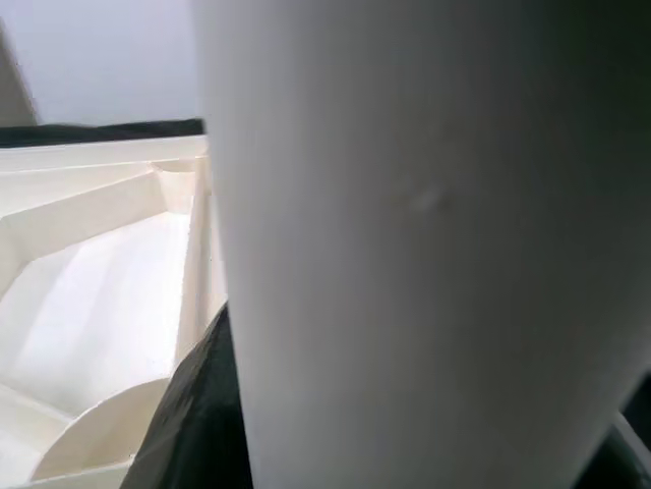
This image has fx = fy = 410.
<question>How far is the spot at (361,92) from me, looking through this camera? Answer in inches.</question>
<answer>Around 2.0 in</answer>
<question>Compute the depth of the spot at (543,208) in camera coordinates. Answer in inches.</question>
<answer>Around 2.1 in</answer>
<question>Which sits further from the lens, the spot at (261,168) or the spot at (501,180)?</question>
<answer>The spot at (261,168)</answer>
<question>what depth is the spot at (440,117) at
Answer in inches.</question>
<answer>Around 2.0 in</answer>
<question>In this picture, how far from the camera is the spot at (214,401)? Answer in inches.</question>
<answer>Around 2.5 in</answer>
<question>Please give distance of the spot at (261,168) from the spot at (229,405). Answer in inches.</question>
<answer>Around 1.6 in</answer>
